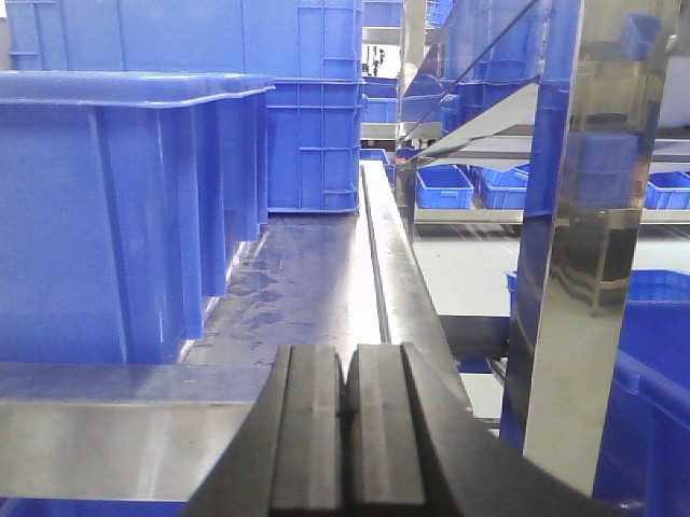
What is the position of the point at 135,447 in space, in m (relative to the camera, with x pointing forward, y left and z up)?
(0.272, 0.105, -0.105)

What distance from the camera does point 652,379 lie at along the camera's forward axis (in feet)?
1.254

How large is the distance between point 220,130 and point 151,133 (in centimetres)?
13.6

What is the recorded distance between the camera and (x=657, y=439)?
1.247ft

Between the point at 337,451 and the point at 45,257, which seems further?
the point at 45,257

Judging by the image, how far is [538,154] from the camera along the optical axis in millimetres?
270

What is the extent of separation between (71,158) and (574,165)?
0.245 meters

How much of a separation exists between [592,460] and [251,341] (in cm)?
21.7

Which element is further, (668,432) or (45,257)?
(668,432)

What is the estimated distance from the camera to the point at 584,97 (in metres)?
0.236

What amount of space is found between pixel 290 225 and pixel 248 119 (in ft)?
0.521

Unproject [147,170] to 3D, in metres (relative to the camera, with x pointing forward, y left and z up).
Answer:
(0.279, 0.102, 0.036)

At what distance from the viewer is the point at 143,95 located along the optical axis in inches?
9.91

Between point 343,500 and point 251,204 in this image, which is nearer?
point 343,500

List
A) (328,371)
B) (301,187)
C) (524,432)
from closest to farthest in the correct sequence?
1. (328,371)
2. (524,432)
3. (301,187)

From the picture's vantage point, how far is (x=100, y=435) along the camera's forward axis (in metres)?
0.269

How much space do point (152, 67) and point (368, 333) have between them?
436 mm

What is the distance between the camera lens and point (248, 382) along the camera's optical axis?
28.2cm

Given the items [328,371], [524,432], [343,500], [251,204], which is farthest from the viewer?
[251,204]

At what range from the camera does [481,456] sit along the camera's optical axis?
74mm

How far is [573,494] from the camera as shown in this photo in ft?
0.215

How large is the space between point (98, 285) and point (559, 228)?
24.0 cm

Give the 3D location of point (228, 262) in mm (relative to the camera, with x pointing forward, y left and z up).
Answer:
(471, 102, -19)
